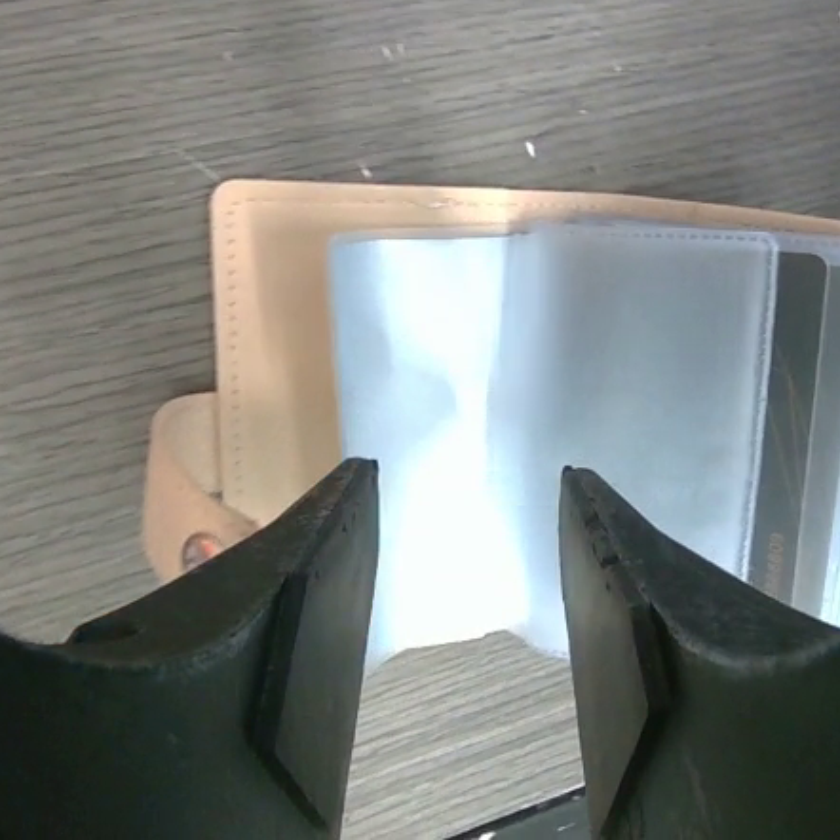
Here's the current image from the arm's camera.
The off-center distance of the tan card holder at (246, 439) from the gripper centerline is 45 millimeters to the left.
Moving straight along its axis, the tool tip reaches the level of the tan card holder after 17 millimeters.
